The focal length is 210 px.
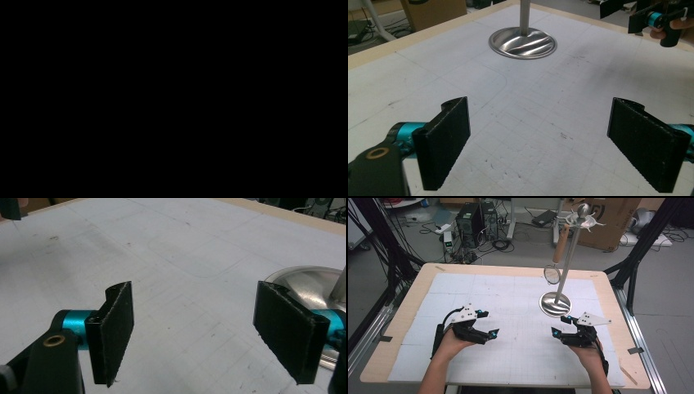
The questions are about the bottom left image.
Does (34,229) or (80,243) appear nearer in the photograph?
(80,243)

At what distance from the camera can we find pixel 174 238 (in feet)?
1.168

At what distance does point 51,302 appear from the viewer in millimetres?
261

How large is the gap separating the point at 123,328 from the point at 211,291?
0.178 metres

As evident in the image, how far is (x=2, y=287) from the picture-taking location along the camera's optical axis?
0.292 m

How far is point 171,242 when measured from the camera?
0.346 m

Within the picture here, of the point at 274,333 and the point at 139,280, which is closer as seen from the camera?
the point at 274,333

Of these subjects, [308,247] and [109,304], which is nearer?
[109,304]

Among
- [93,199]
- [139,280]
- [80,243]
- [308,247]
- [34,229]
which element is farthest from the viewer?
[93,199]

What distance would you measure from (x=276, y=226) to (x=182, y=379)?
308mm

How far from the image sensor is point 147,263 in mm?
307

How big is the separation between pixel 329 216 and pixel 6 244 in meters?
2.032

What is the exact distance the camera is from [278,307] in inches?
3.24

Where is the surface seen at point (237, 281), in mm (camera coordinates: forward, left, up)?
(263, -80, 18)

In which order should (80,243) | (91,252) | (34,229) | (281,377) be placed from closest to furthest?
(281,377) < (91,252) < (80,243) < (34,229)

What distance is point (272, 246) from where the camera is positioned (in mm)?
314

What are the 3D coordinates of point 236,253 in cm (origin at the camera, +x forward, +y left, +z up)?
(30.8, -9.3, 6.3)

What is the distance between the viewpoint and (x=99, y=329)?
0.229ft

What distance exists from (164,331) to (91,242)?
24.4cm

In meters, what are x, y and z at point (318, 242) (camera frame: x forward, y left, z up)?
(0.311, -0.217, 0.080)

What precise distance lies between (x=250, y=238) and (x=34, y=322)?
0.320m

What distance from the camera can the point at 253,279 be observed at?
0.263 meters

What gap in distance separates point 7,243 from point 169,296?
354mm
